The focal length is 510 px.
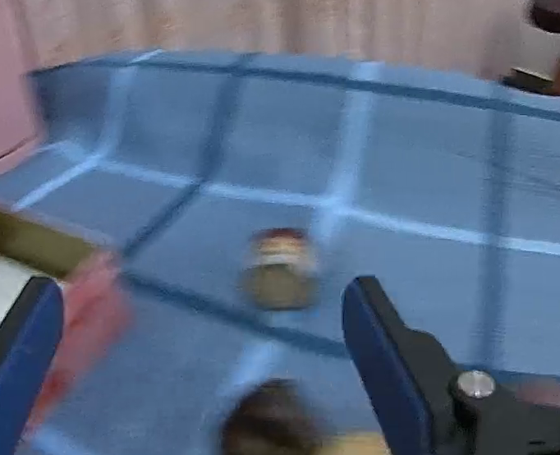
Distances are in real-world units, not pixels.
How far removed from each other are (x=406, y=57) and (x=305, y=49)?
0.524 m

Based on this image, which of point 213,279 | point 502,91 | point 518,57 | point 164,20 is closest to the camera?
point 213,279

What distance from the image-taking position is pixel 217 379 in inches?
8.71

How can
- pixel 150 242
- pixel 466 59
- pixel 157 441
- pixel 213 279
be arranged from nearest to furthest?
pixel 157 441
pixel 213 279
pixel 150 242
pixel 466 59

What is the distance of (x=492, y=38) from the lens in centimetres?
209.6

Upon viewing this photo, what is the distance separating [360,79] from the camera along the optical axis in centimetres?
36.0

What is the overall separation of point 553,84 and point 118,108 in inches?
76.32

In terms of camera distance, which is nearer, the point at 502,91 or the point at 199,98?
the point at 502,91

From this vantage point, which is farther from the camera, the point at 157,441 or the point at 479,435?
the point at 157,441

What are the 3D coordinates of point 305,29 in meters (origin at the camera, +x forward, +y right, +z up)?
(1.366, 0.083, 0.560)

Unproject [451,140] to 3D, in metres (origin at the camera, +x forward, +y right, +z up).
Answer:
(0.328, 0.119, 0.056)

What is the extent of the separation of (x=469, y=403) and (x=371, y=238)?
22.2 cm

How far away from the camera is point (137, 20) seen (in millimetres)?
1027

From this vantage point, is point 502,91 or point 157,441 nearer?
point 157,441

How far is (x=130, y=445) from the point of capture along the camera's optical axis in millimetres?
191

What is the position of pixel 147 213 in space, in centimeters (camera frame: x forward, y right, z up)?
(32.9, -8.8, 0.9)

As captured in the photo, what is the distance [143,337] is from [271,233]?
84 millimetres

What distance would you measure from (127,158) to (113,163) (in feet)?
0.040

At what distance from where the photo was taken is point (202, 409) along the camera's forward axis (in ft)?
0.683

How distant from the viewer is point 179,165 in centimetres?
37.4

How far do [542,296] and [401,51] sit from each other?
5.314ft

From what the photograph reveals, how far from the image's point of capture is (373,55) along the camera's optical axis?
5.231 feet

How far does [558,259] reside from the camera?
271 millimetres
